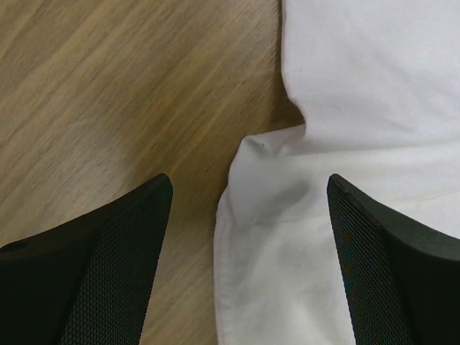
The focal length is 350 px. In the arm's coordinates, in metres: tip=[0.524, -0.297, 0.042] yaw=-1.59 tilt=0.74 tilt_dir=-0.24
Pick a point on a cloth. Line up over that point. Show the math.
Cloth: pixel (413, 18)
Where the gripper would land: (242, 172)
Offset right in the image ≈ 0.083 m
Offset up in the image ≈ 0.073 m
Image right, in the arm's axes = (cos(yaw), sin(yaw)) = (cos(-1.59), sin(-1.59)) = (-0.019, -1.000)
Image up, in the arm's axes = (-sin(yaw), cos(yaw)) = (1.000, -0.019)
Move = offset right × image right + offset up × image up = 0.083 × (-0.019, -1.000) + 0.073 × (1.000, -0.019) = (0.071, -0.084) m
New position = tip + move = (0.524, -0.297) + (0.071, -0.084) = (0.595, -0.381) m
Distance to move = √(0.071² + (-0.084)²) = 0.110 m
Lined up already (within 0.02 m)? 0.110 ≥ 0.02, so no
